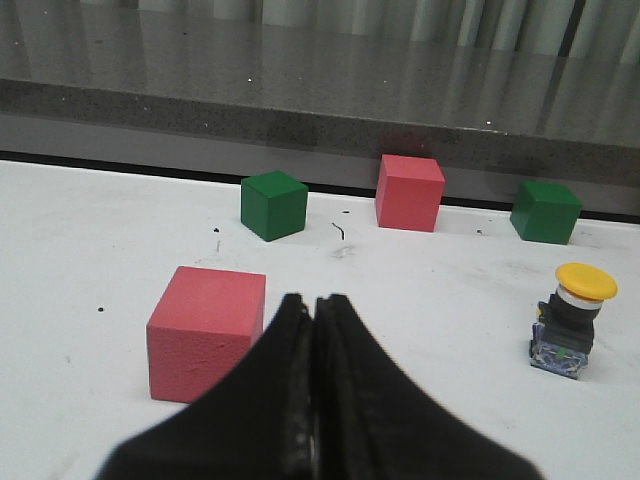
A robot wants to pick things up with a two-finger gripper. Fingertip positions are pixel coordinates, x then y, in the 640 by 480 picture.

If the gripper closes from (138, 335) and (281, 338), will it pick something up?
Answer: Yes

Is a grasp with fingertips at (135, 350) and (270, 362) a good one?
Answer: Yes

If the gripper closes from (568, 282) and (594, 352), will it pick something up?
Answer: Yes

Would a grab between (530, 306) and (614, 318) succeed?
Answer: Yes

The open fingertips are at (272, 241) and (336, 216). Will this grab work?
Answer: No

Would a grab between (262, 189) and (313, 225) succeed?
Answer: Yes

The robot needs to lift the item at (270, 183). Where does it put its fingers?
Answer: [[230, 204], [316, 215]]

